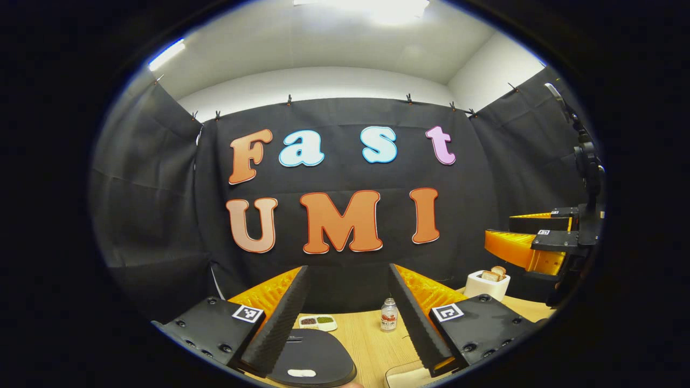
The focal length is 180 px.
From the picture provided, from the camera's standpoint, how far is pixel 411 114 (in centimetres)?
83.6

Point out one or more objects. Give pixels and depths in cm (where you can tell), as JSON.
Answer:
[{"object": "black rice cooker lid", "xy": [315, 353]}, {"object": "wooden table", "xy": [372, 345]}, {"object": "small bottle", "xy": [388, 314], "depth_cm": 47.8}, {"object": "pale button", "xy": [302, 373]}]

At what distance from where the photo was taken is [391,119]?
0.834 meters

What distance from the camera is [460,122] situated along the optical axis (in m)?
0.821

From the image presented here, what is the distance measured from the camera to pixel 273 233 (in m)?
0.746

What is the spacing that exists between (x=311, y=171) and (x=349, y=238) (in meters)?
0.393

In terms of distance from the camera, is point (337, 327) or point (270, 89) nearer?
point (337, 327)

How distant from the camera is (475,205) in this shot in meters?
0.744

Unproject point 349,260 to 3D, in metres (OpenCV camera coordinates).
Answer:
(0.017, 0.322, 0.750)

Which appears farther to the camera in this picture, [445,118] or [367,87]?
[367,87]

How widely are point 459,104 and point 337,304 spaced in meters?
2.005

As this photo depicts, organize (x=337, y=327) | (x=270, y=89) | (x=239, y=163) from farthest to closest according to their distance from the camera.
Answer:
(x=270, y=89) > (x=239, y=163) > (x=337, y=327)

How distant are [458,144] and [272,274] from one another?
1.301 metres

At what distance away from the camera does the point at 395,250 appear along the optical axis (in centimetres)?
74.8

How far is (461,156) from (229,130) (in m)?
1.401

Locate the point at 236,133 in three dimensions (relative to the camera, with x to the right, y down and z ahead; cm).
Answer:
(-65.3, -43.9, 81.3)

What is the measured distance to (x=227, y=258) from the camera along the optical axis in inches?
29.92

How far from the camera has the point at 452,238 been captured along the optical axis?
2.381ft
